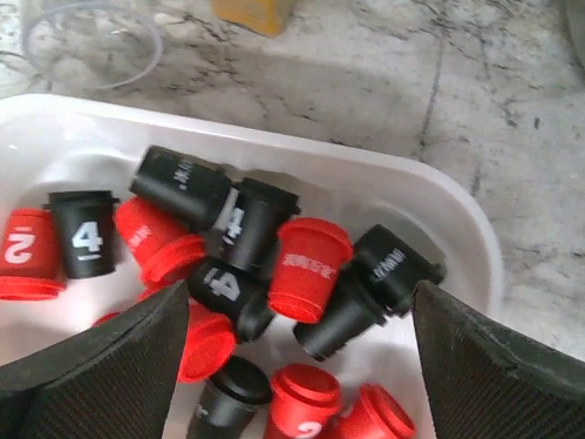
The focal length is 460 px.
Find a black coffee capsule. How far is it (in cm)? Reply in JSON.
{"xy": [191, 190], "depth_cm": 21.8}
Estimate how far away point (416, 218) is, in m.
0.242
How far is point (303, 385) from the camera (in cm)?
21.6
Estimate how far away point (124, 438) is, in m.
0.097
